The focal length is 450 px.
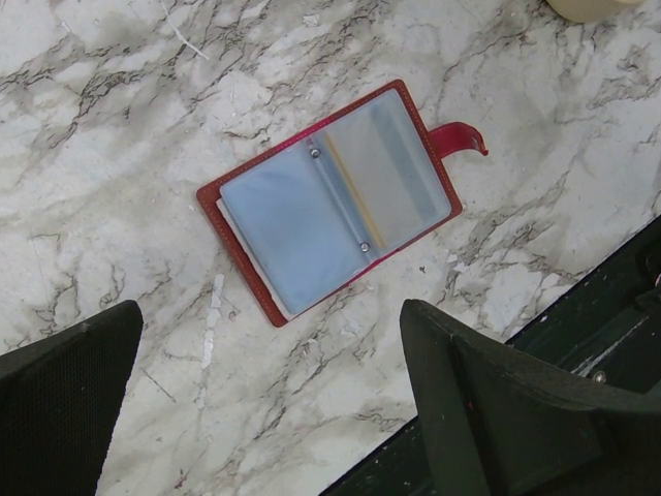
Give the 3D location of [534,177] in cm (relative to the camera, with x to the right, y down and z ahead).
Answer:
(15.4, -5.4, 35.4)

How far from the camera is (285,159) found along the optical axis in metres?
0.282

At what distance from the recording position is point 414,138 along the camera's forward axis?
30.7 cm

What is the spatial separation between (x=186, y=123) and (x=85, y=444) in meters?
0.210

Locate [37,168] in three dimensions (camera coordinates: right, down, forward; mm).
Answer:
(-170, -46, 245)

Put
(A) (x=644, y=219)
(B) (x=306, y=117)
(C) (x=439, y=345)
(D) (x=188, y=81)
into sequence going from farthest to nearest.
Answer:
(A) (x=644, y=219) → (B) (x=306, y=117) → (D) (x=188, y=81) → (C) (x=439, y=345)

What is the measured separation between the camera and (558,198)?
14.29 inches

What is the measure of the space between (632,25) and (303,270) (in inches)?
12.78

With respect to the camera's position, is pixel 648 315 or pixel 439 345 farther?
pixel 648 315

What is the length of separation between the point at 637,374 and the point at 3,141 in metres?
0.505

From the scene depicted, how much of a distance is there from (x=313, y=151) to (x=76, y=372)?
0.213 meters

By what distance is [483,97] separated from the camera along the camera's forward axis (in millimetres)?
334

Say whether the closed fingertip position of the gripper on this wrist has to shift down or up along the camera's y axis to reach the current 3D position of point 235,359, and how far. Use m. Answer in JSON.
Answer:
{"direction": "down", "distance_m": 0.053}

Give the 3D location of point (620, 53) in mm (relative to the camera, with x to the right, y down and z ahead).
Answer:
(225, -152, 369)

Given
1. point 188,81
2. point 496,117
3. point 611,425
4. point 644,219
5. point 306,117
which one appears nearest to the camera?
point 611,425

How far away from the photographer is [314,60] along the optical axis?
29.1 cm

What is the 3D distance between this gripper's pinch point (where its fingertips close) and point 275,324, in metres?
0.152

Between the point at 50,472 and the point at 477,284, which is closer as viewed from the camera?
the point at 50,472

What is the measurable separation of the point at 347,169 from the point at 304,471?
0.700 ft

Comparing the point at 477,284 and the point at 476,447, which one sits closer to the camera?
the point at 476,447

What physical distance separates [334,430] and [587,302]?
232mm

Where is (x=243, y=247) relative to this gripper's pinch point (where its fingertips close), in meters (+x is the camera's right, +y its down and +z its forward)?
(-0.035, -0.021, 0.131)

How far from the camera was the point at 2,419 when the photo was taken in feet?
0.234

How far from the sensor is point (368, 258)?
0.305 meters

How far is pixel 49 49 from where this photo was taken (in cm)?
24.2

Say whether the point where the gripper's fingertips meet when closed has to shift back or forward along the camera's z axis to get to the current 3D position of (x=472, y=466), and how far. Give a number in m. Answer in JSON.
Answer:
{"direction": "back", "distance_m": 0.051}

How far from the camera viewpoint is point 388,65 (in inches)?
12.13
